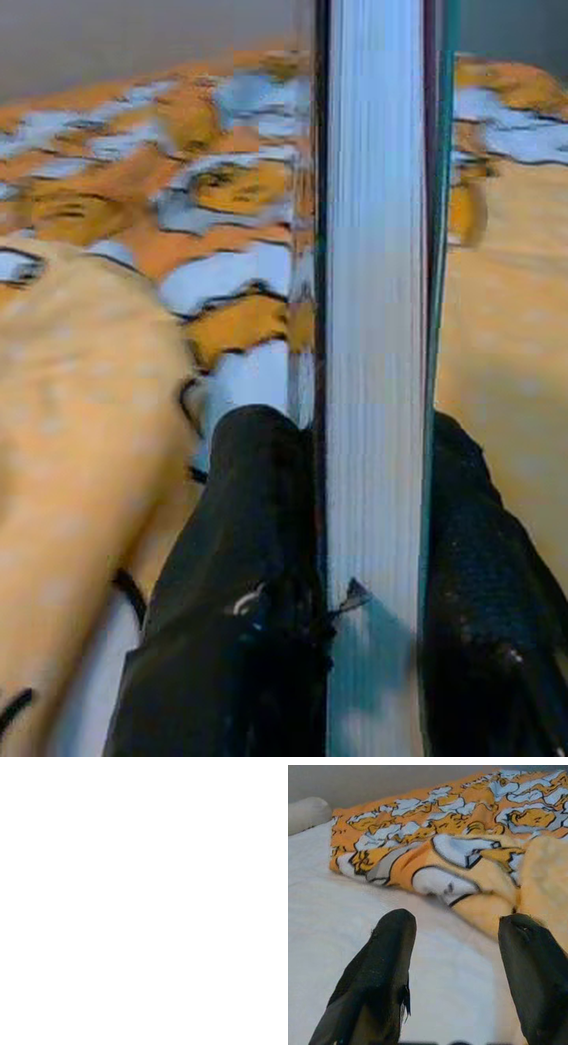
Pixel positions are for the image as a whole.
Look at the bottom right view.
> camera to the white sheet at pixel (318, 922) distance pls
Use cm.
The white sheet at pixel (318, 922) sits about 45.6 cm away.
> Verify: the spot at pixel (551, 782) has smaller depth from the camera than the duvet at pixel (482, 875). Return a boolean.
false
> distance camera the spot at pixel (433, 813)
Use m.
It's about 0.815 m away.
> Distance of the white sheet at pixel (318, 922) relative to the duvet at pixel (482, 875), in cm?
I get 31.6 cm.
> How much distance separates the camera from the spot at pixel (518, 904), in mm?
Its depth is about 303 mm.
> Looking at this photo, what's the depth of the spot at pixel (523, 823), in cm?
59.4 cm or so.
